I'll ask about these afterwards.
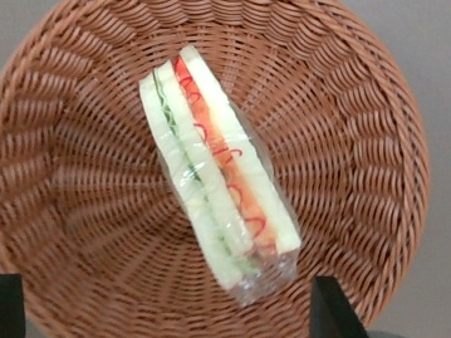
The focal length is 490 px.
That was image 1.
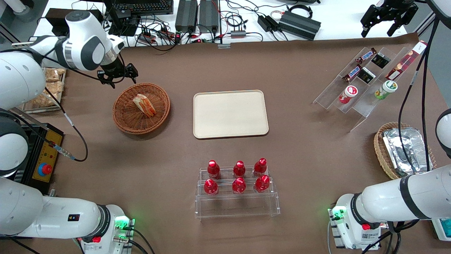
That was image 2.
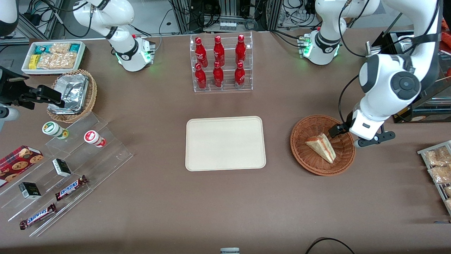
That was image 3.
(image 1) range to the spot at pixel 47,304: 33.8 centimetres
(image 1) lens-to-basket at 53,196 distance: 35.8 centimetres
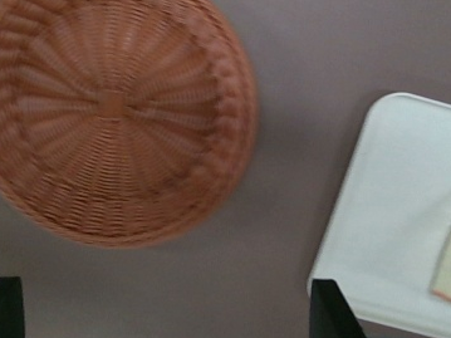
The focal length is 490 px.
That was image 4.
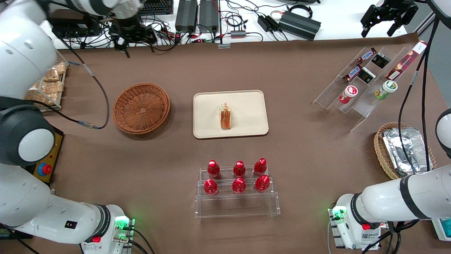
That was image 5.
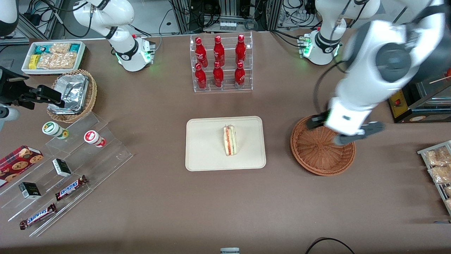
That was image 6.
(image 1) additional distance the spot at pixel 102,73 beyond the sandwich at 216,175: 7.2 centimetres
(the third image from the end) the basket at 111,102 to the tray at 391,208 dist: 32.9 centimetres
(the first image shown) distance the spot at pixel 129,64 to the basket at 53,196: 11.3 centimetres
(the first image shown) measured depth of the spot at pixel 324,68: 33.1 centimetres
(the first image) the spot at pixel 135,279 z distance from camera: 37.4 centimetres
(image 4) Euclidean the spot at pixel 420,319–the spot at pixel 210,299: 24.8 centimetres
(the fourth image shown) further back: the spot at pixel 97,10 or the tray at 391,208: the tray at 391,208
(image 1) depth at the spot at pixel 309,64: 33.8 centimetres
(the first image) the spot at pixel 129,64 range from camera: 33.5 centimetres
